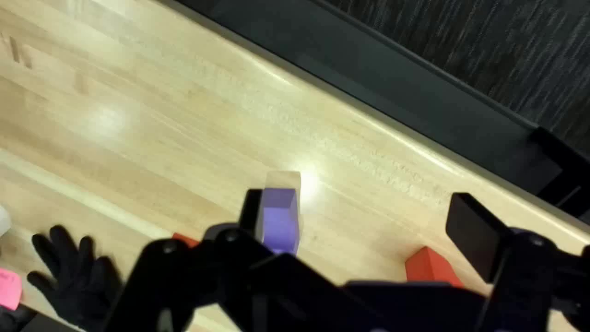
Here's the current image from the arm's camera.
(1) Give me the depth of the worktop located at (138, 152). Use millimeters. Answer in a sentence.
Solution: The worktop located at (138, 152) lies at roughly 398 millimetres from the camera.
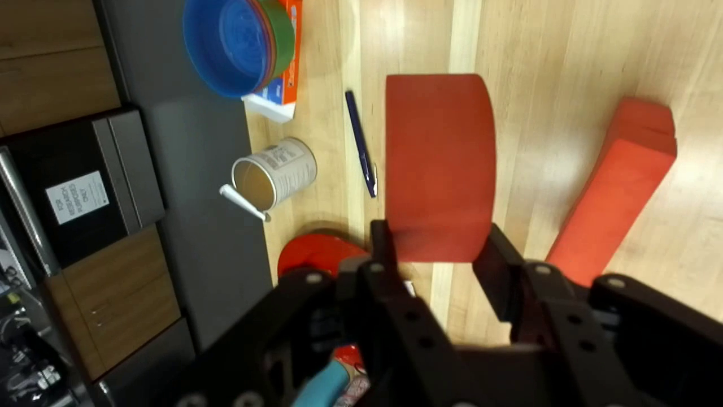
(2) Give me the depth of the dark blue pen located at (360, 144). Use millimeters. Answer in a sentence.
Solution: The dark blue pen located at (360, 144) lies at roughly 509 millimetres from the camera.
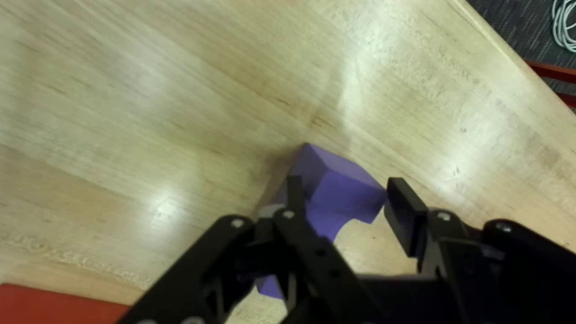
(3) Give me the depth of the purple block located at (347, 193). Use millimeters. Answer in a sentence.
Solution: The purple block located at (347, 193) lies at roughly 159 millimetres from the camera.
